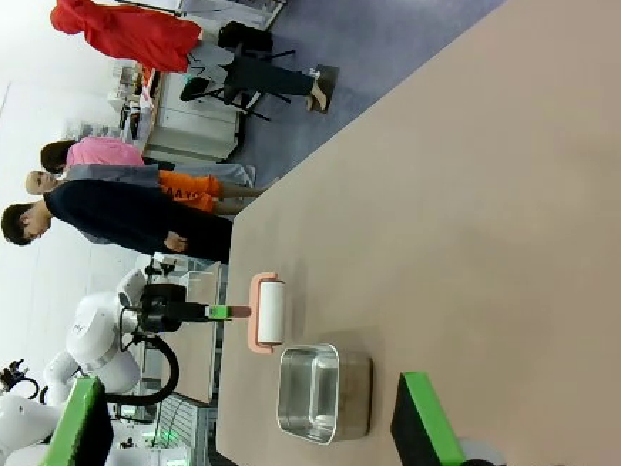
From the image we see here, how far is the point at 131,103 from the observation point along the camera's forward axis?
13.796ft

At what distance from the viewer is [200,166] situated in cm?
435.5

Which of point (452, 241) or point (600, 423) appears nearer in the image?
point (600, 423)

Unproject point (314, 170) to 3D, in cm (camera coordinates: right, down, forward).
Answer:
(0.7, -11.0, 91.0)

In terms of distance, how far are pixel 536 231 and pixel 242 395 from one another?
76.8 centimetres

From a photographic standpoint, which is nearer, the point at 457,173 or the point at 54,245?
the point at 457,173

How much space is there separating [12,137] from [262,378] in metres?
4.28

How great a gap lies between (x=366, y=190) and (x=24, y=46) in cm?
440.8

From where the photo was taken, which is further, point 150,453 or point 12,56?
point 12,56

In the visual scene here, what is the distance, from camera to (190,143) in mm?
4156

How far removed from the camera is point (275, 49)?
398.7cm

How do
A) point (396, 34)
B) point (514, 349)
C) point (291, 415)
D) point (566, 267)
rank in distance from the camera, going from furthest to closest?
point (396, 34) → point (291, 415) → point (514, 349) → point (566, 267)

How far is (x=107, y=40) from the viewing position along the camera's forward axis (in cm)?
237.8

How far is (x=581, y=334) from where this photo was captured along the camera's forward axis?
1.233 ft

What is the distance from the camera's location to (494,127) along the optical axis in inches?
20.08

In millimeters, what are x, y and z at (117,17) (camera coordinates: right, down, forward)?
(-962, -1114, 2366)

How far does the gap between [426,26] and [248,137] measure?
2383mm

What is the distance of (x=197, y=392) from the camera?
2.09 meters

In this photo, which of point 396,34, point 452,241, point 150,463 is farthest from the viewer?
point 396,34

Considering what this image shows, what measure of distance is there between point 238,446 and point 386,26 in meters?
2.09

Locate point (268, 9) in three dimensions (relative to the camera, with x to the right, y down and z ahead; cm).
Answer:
(-32.3, -189.4, 410.0)

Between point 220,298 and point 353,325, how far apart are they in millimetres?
1306

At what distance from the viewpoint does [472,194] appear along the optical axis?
20.89 inches
